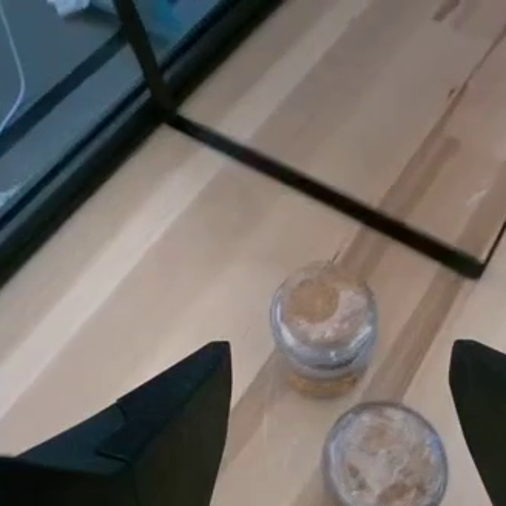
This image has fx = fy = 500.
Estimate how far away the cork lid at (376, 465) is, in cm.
15.2
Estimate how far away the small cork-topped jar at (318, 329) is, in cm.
17.5
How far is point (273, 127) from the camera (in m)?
0.294
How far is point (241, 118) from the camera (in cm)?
30.0
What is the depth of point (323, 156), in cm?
28.0
